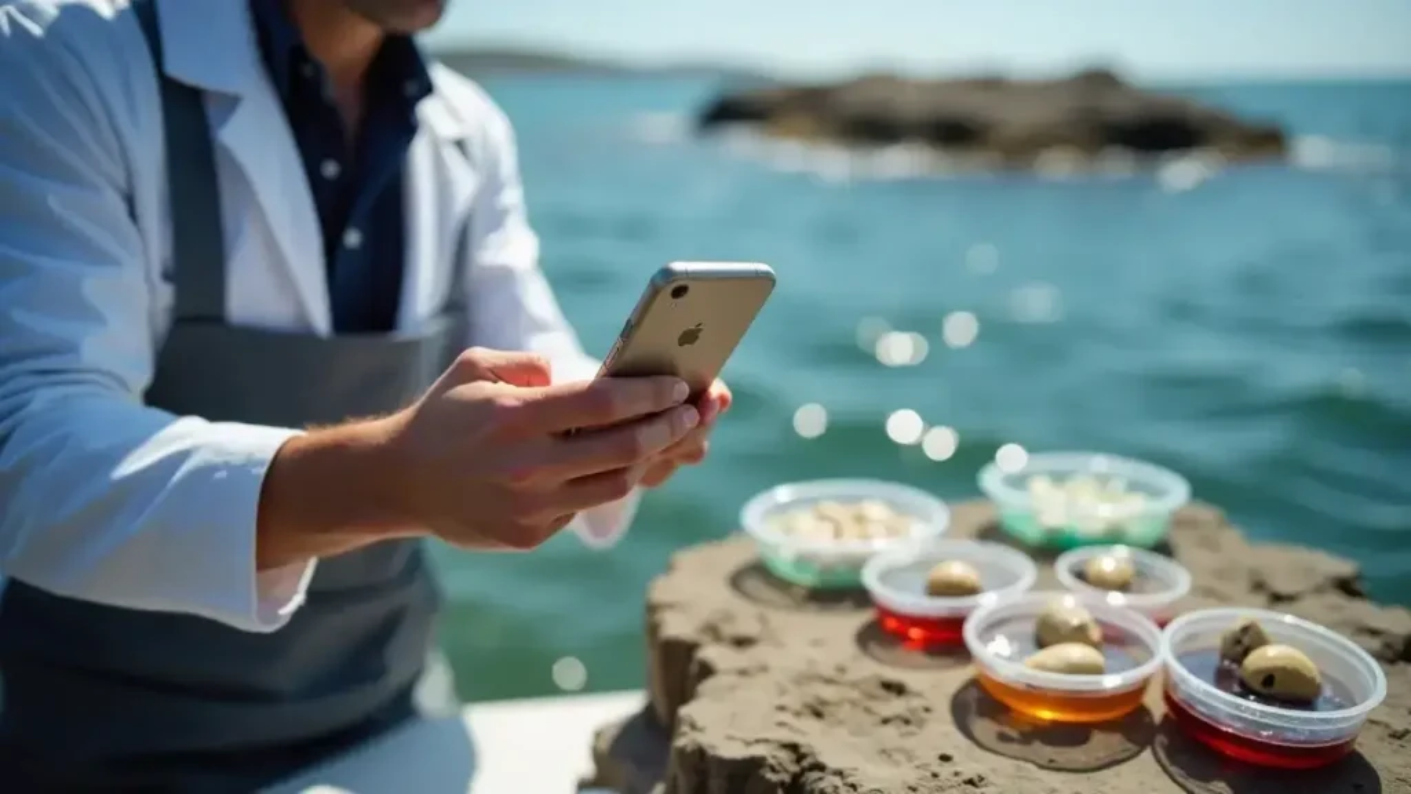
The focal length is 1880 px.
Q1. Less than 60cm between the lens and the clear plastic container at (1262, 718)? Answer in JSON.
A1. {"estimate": false}

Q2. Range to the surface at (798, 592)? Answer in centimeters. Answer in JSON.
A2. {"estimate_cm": 120}

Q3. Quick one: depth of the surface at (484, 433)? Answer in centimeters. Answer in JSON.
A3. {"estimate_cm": 83}

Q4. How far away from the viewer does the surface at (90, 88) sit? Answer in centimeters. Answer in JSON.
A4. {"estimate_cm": 96}

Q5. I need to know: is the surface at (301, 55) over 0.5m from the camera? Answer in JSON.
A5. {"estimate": true}

